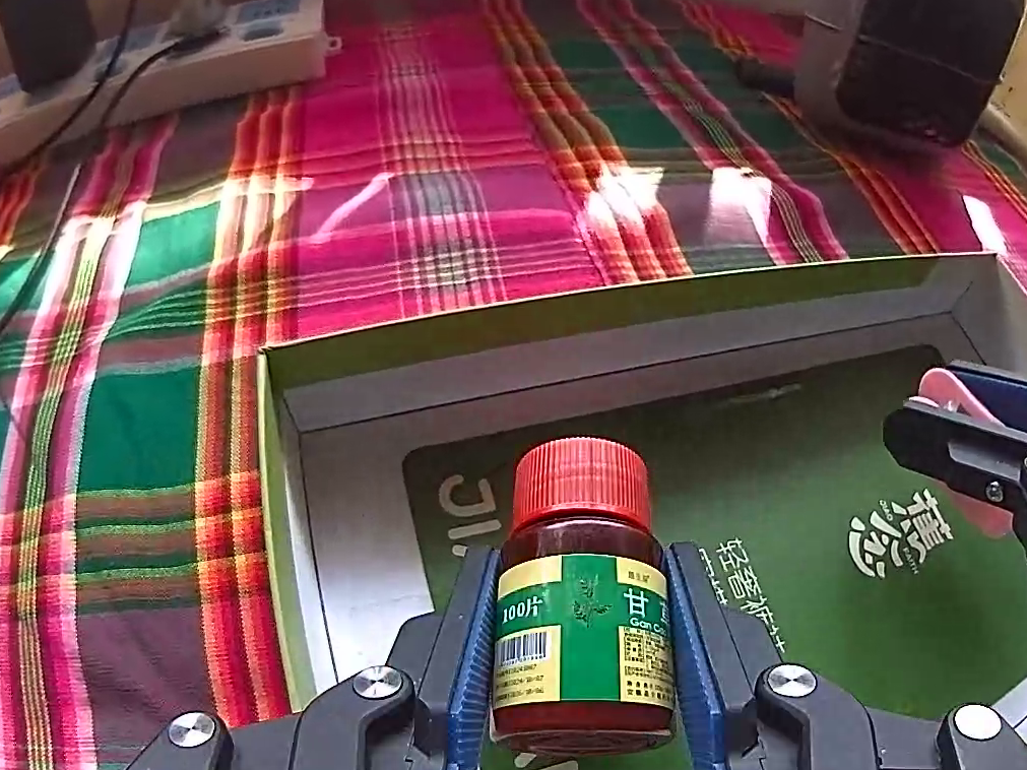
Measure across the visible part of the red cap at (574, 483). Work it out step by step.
Actual span ≈ 2.5 cm
Endpoints: (514, 484), (647, 483)
Span in pixels = √((647 − 514)² + (484 − 483)²) = 133 px
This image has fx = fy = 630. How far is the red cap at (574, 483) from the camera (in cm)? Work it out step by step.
Depth = focal length × actual span ÷ span in pixels = 630 × 2.5 ÷ 133 = 11.8 cm
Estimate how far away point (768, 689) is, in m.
0.074
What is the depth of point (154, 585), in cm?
12.2
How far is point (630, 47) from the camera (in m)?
0.317
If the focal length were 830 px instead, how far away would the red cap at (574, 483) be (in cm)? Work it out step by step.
Depth = focal length × actual span ÷ span in pixels = 830 × 2.5 ÷ 133 = 15.6 cm
